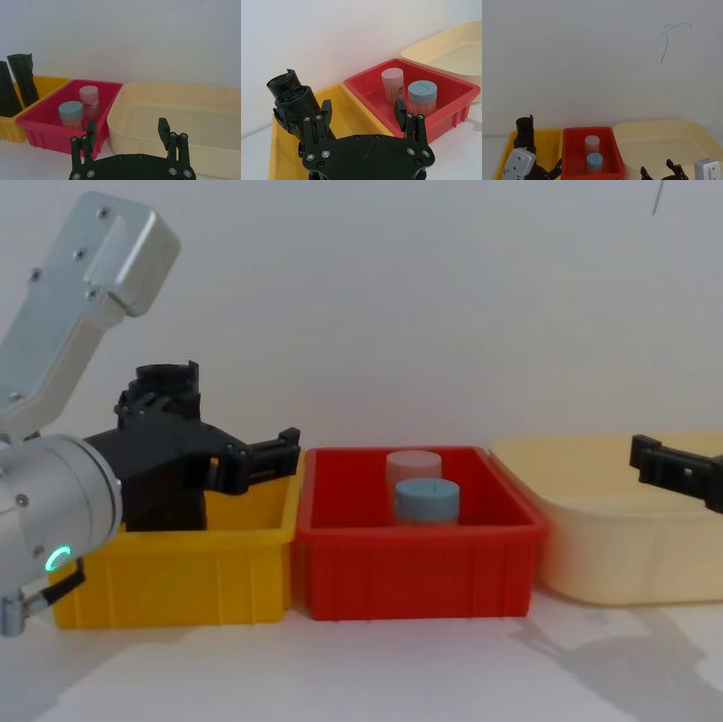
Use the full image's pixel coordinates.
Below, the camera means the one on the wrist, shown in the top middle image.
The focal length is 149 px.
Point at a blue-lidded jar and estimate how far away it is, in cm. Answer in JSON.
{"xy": [422, 95], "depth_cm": 24.7}
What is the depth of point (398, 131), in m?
0.21
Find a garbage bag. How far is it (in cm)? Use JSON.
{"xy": [297, 102], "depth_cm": 17.3}
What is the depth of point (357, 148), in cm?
10.8
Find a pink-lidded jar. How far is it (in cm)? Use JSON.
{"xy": [392, 84], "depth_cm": 32.1}
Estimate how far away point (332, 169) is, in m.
0.09
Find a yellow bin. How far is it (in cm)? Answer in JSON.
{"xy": [350, 113], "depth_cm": 36.4}
